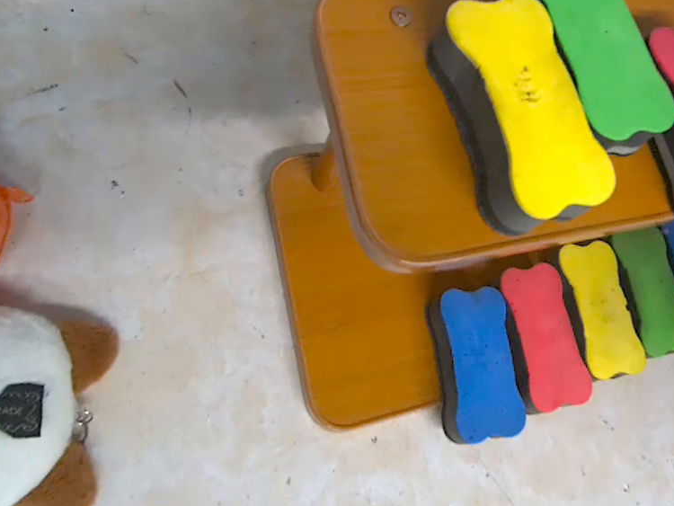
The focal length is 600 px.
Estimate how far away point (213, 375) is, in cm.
28.7
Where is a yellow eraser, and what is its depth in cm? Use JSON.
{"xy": [502, 35], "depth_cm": 19.1}
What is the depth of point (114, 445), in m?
0.265
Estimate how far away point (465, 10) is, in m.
0.191
